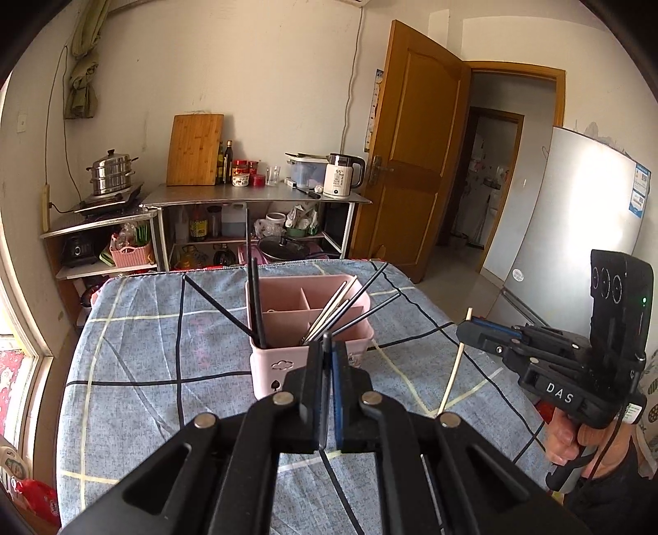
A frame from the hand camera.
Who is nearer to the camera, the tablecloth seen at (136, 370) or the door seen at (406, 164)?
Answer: Closer: the tablecloth
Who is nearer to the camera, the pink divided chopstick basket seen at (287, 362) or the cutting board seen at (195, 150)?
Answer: Closer: the pink divided chopstick basket
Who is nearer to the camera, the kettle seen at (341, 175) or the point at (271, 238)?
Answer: Closer: the kettle seen at (341, 175)
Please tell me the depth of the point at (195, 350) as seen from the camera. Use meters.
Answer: Maybe 0.355 meters.
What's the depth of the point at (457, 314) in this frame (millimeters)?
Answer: The camera is 1851 millimeters from the point at (457, 314).
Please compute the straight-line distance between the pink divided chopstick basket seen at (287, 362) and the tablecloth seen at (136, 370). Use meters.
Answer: Straight line: 0.249 meters.
